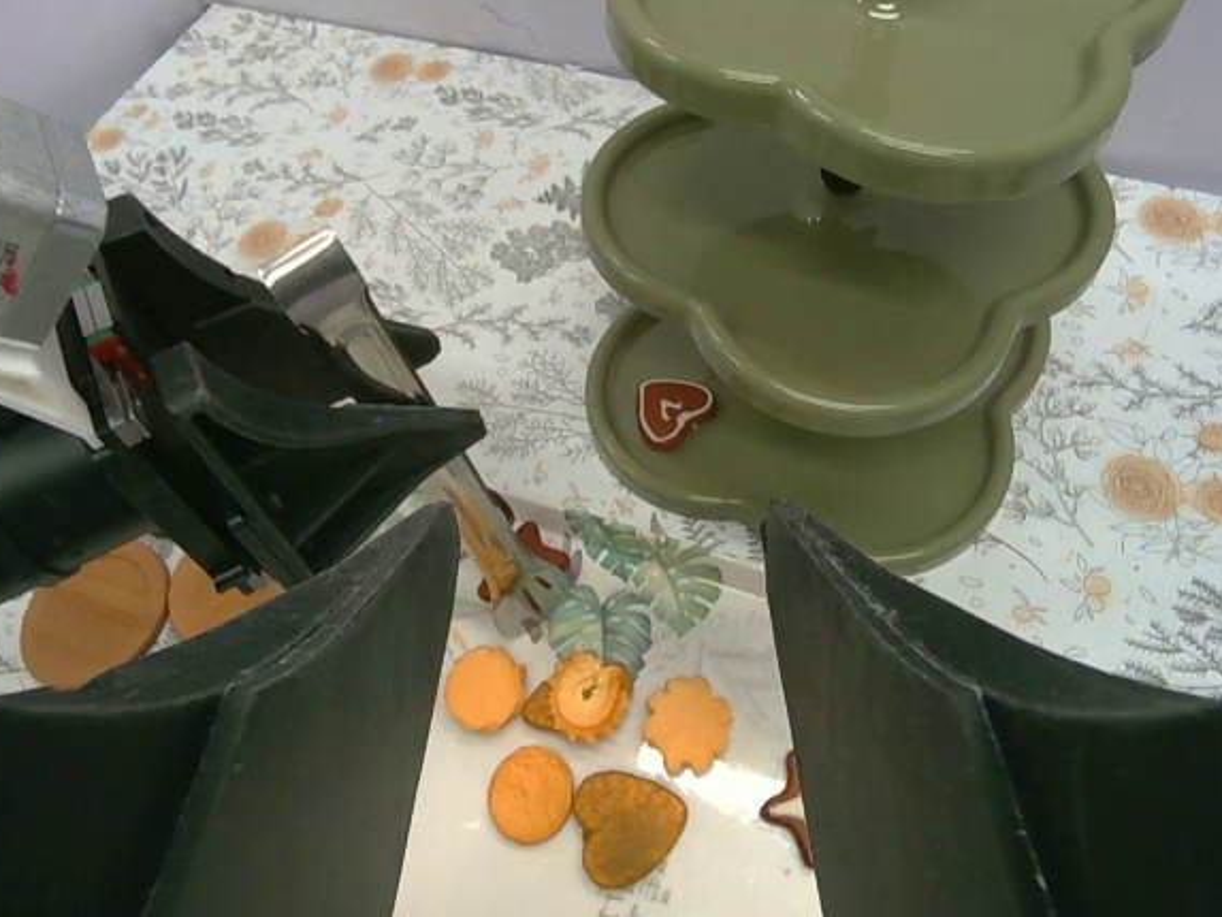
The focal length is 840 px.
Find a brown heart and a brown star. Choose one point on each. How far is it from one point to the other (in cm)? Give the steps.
Brown heart: at (632, 819), depth ≈ 38.5 cm
Brown star: at (783, 811), depth ≈ 38.6 cm
Difference in the image plane ≈ 7.0 cm
Depth difference = 38.6 − 38.5 = 0.1 cm
Straight-line distance = √(difference in the image plane² + depth difference²) = √(7.0² + 0.1²) = 7.0 cm
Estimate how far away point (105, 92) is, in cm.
77.2
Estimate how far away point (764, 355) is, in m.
0.355
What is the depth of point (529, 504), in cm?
47.6
